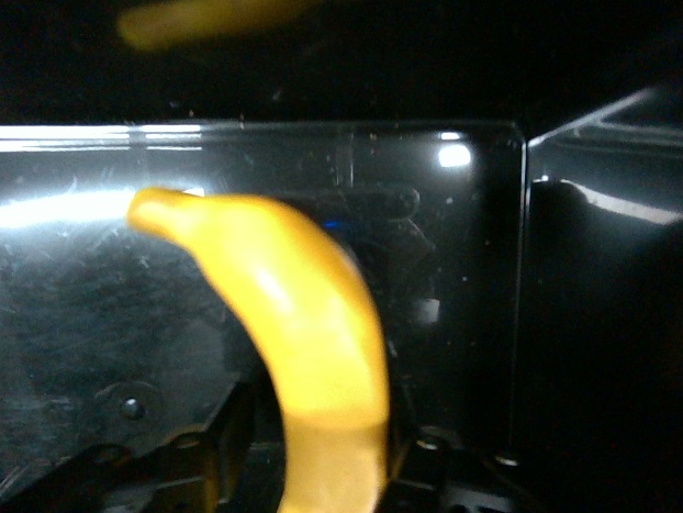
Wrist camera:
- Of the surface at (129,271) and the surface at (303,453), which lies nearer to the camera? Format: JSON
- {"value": "surface at (303,453)"}
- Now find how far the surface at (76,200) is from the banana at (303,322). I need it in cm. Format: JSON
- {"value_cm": 10.6}
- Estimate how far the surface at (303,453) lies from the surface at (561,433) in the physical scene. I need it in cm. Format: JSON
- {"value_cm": 9.2}
